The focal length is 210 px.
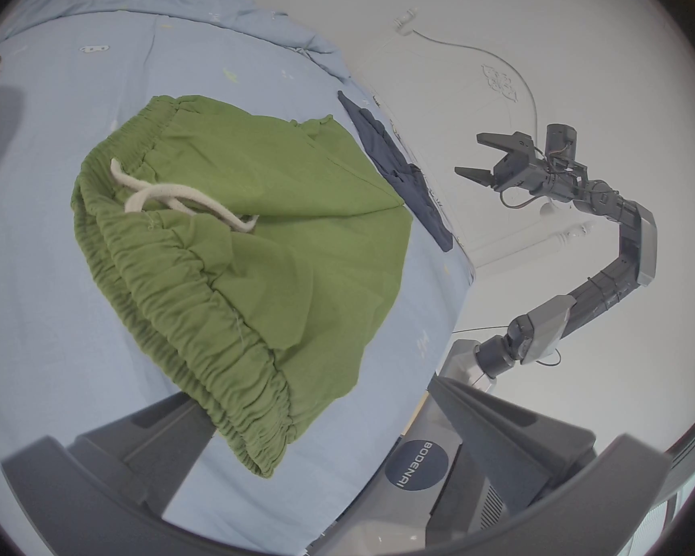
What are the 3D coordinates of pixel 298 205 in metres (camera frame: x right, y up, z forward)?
(-0.046, 0.069, 0.189)

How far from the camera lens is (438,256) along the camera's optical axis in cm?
56.4

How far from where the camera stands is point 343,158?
323 mm

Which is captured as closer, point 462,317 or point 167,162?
point 167,162

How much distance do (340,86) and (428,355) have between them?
0.903 meters

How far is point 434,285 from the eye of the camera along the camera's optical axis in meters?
0.458

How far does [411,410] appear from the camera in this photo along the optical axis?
0.819 ft

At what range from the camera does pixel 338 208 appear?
9.36 inches

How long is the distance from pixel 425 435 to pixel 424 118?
114.1 cm

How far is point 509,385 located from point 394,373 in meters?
0.380

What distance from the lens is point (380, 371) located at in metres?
0.234

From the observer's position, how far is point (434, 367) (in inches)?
13.26

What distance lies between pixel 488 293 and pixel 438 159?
615mm

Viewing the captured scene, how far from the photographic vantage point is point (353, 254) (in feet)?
0.801

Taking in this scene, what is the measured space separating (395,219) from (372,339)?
233mm

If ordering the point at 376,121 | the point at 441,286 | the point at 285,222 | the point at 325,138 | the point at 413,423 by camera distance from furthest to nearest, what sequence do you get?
the point at 376,121, the point at 441,286, the point at 325,138, the point at 413,423, the point at 285,222

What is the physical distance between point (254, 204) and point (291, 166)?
0.266 feet

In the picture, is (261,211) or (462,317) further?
(462,317)

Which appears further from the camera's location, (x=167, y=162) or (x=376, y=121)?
(x=376, y=121)

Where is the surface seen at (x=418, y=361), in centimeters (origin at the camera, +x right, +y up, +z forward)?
(11.1, -12.9, 30.3)

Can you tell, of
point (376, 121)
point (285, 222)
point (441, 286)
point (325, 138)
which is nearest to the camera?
point (285, 222)

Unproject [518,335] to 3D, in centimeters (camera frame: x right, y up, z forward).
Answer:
(35.1, -11.8, 34.8)

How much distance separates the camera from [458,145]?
75.4cm
